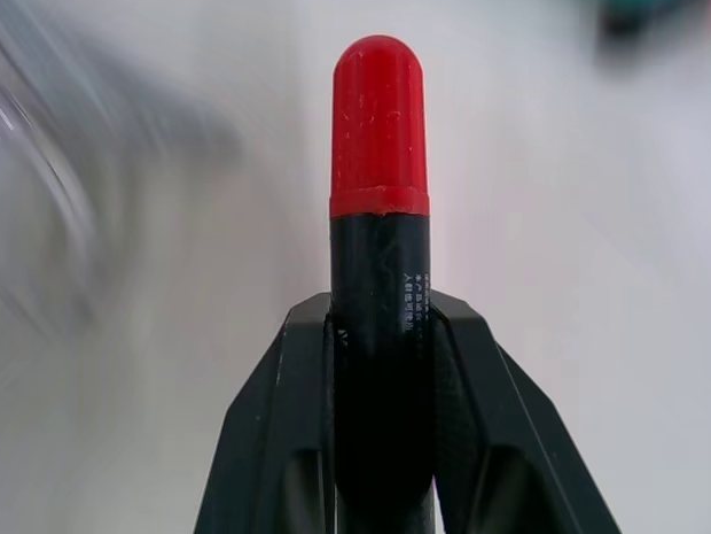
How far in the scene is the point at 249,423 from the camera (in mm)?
60

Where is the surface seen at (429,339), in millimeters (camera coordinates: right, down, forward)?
(13, 12, 78)

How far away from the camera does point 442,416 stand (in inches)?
2.76

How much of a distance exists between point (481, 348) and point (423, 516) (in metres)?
0.031

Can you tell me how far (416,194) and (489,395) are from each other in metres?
0.037

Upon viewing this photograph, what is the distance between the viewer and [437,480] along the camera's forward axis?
7.3 centimetres

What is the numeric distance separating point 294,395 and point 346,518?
0.093 ft

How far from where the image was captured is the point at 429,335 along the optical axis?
0.079 metres

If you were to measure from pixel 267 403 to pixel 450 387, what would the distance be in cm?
2.7

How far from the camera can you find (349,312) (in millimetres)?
78

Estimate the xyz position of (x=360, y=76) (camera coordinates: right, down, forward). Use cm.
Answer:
(0.1, -3.5, 8.3)

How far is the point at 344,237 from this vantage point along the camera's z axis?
8.1 cm

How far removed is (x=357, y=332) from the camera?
7.7cm

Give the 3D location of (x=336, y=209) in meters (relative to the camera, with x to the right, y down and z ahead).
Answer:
(-0.004, -0.011, 0.083)

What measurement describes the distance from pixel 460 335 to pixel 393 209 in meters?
0.024

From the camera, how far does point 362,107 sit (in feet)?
0.268

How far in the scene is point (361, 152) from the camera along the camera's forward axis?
8.1cm
